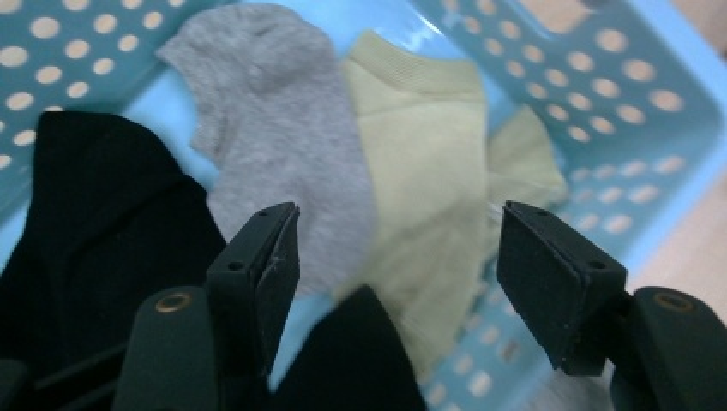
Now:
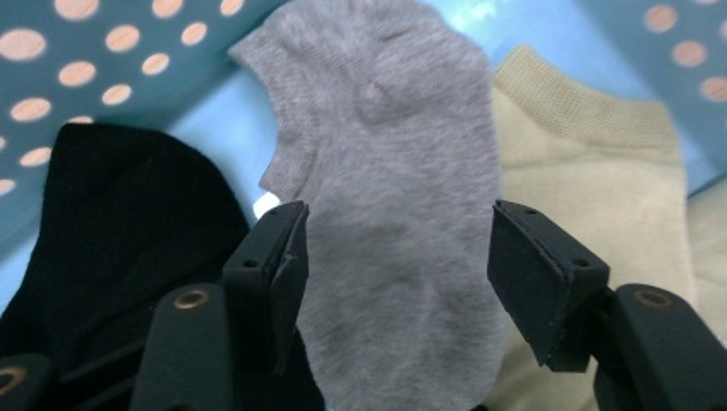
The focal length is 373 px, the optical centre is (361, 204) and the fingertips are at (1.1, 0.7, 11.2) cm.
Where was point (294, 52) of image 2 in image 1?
[199, 49]
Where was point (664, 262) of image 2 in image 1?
[469, 164]
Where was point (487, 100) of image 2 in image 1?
[336, 68]
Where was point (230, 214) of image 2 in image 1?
[169, 165]
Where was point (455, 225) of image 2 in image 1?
[326, 156]
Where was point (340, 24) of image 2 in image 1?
[230, 28]
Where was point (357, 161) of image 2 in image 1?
[252, 120]
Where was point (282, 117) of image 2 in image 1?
[197, 95]
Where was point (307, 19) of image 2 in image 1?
[206, 26]
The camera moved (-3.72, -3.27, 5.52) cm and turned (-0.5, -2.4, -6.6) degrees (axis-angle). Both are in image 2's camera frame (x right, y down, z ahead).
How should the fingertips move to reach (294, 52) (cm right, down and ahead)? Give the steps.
In image 1: (199, 49)
Lens distortion: small
Without the rotation = (199, 49) rotated by (0.5, 2.4, 6.6) degrees = (235, 31)
Disparity in x = 235 - 294 = -59 px
Pixels from centre = 235 - 361 = -126 px
Depth = (focal length * move right - pixels from centre * move ahead) / disparity = (373 * (-3.72) - (-126) * 5.52) / (-59) = (-1387.56 - (-695.52)) / (-59) = -692.04 / (-59) = 11.7 cm
Right of the camera = (x - centre x) * depth / focal length = (294 - 361) * 11.7 / 373 = -2.1 cm
Down from the camera = (y - centre y) * depth / focal length = (52 - 204) * 11.7 / 373 = -4.8 cm
Offset = (right, down, depth) - fingertips = (-2.1, -4.8, 11.7) - (1.1, 0.7, 11.2) = (-3.2, -5.5, 0.5) cm
Between the fingers? no
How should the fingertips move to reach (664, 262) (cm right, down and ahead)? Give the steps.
In image 1: (469, 164)
Lens distortion: small
Without the rotation = (469, 164) rotated by (0.5, 2.4, 6.6) degrees = (490, 174)
Disparity in x = 490 - 664 = -174 px
Pixels from centre = 490 - 361 = 129 px
Depth = (focal length * move right - pixels from centre * move ahead) / disparity = (373 * (-3.72) - 129 * 5.52) / (-174) = (-1387.56 - 712.08) / (-174) = -2099.64 / (-174) = 12.1 cm
Right of the camera: about 10.0 cm
Down from the camera: about 1.9 cm
Offset = (right, down, depth) - fingertips = (10.0, 1.9, 12.1) - (1.1, 0.7, 11.2) = (8.9, 1.2, 0.9) cm
Between the fingers? no
